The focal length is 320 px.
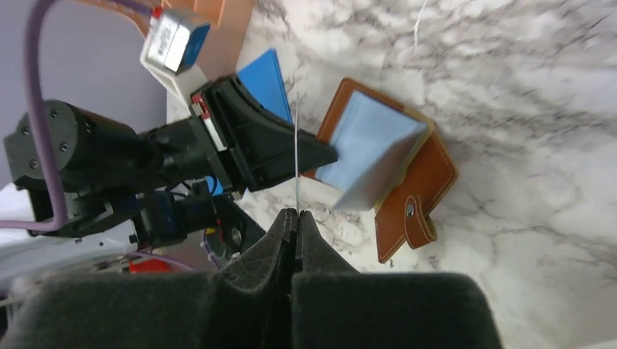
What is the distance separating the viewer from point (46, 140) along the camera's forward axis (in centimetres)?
21.1

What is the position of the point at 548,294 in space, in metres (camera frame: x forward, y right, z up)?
(0.223, 0.171, -0.085)

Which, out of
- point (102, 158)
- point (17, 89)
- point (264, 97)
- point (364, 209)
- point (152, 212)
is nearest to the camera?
point (102, 158)

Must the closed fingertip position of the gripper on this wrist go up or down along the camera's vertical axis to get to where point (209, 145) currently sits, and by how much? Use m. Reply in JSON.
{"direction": "up", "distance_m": 0.044}

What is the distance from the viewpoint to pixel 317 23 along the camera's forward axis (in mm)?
335

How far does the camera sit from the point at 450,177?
0.207m

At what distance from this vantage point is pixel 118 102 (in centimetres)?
66.1

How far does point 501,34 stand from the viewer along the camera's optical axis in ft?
0.710

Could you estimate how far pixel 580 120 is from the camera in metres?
0.194

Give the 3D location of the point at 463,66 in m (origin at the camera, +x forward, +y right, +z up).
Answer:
(0.237, 0.116, 0.083)

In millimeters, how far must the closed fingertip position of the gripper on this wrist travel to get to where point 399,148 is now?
143

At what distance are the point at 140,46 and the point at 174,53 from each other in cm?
50.5

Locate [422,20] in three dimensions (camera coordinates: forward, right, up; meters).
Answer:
(0.254, 0.091, 0.127)

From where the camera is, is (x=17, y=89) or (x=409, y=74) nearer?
(x=409, y=74)

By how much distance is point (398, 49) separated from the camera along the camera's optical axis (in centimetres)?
27.4

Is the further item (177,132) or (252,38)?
(252,38)

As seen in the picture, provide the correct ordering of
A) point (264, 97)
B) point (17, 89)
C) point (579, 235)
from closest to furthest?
point (579, 235), point (264, 97), point (17, 89)

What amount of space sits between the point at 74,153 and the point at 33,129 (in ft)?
0.096

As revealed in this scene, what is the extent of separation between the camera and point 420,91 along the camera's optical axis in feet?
0.872

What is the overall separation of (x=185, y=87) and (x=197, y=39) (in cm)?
3.8

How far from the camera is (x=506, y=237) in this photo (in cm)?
23.7

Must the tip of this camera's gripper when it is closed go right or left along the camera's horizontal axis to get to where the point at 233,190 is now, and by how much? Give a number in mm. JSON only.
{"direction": "left", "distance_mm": 61}

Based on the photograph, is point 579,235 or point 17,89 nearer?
point 579,235

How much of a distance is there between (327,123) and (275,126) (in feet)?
0.154

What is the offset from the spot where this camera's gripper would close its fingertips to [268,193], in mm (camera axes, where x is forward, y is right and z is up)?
(308, -56, -5)

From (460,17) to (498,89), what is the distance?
0.061m

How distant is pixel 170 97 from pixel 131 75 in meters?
0.091
